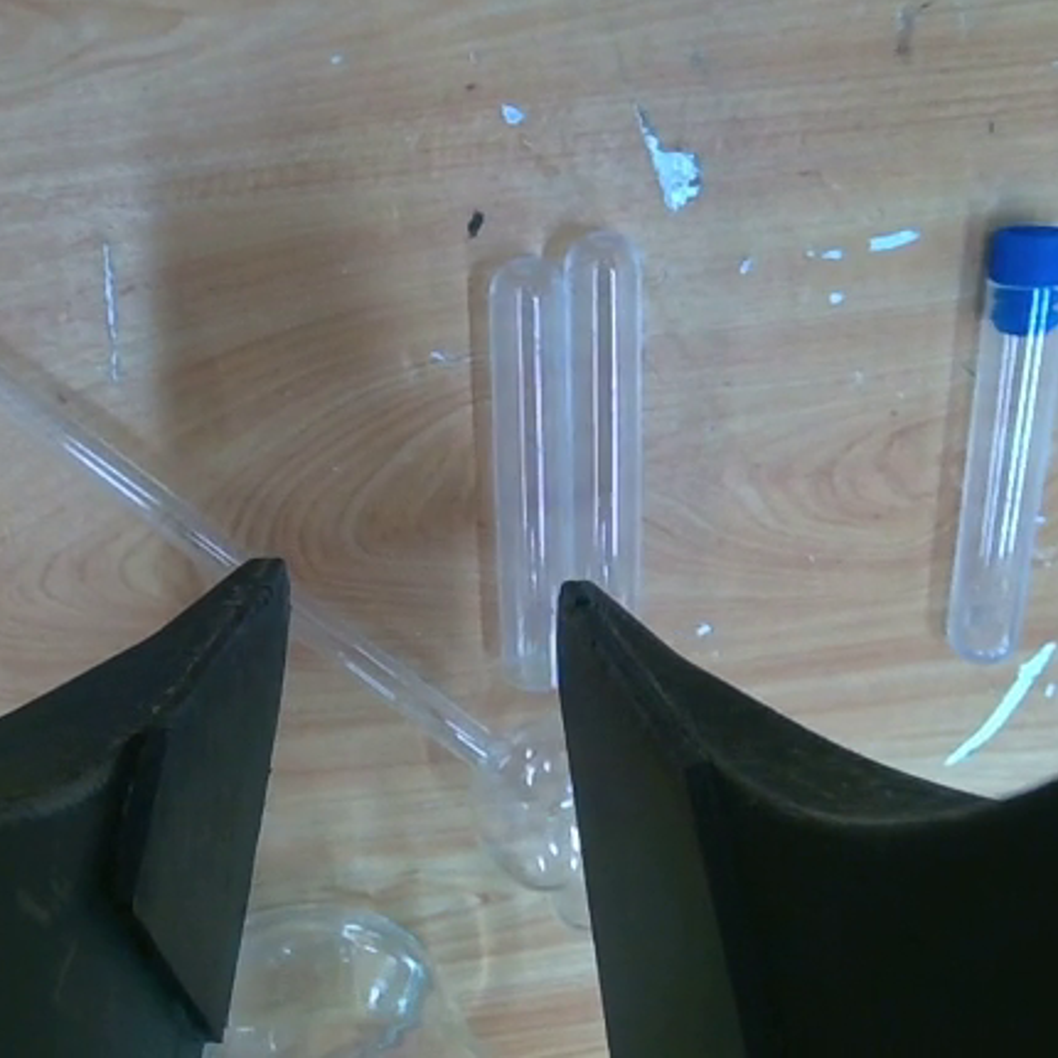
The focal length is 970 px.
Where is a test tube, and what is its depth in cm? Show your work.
Pixel: (1029, 259)
Opposite edges: (971, 437), (1049, 447)
Apparent size = √((1049 - 971)² + (447 - 437)²) = 79 px
Actual size ≈ 1.4 cm
Distance = focal length · actual size / apparent size = 970 · 1.4 / 79 = 17.2 cm
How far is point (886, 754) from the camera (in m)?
0.204
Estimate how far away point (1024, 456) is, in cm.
17.8
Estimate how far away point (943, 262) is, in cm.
16.7
